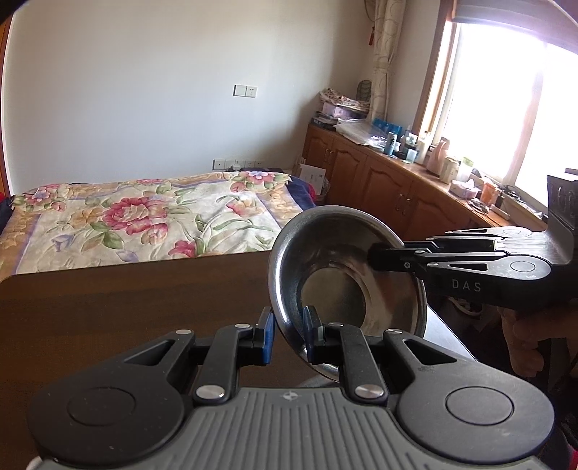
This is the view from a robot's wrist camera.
- more remote of point column 449, row 406 and point column 271, row 58: Point column 271, row 58.
- d(point column 278, row 64, point column 404, row 287): 2.1 meters.
- direct distance point column 366, row 187–point column 419, row 194: 0.4 meters.
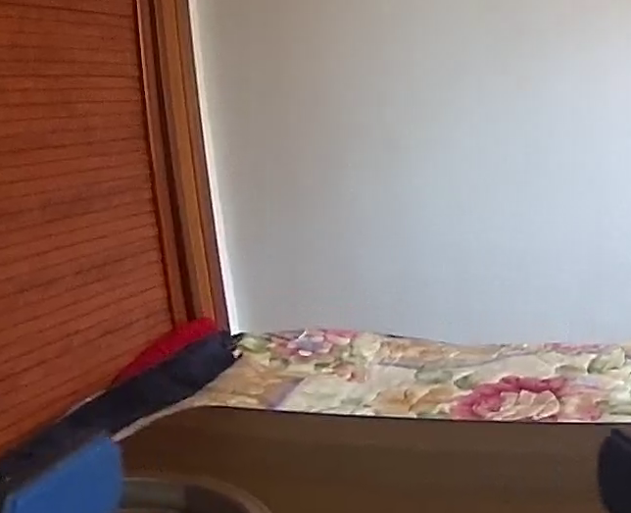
- more remote of point column 261, row 353 and point column 494, row 297: Point column 494, row 297.
- d(point column 409, row 245, point column 119, row 262): 1.2 meters.
- direct distance point column 417, row 116–point column 576, row 141: 0.5 meters.
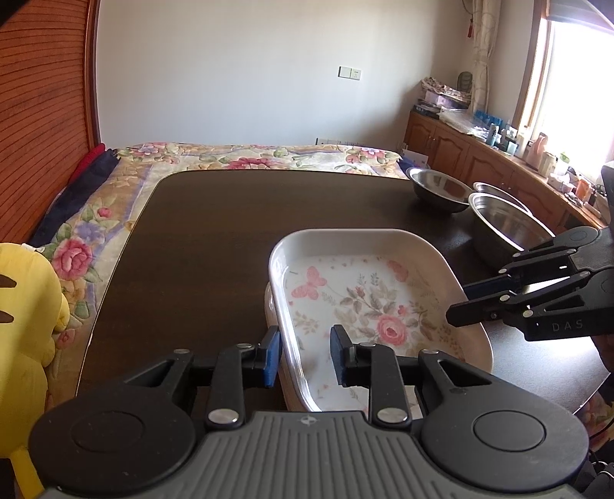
- more remote of point column 221, row 66 and point column 292, row 142: Point column 292, row 142.
- d(point column 292, row 142, point column 378, row 155): 0.9 meters.
- direct distance point column 551, row 311–point column 270, row 276: 0.2 meters.
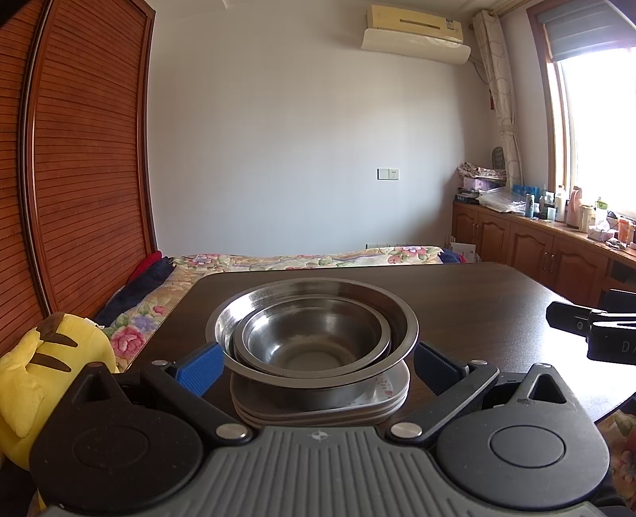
- more remote of point column 156, row 284 and point column 445, row 88: Point column 445, row 88.
- d(point column 321, row 183, point column 262, row 60): 1.1 meters.
- direct distance point column 232, row 59–point column 445, row 88: 1.7 meters.
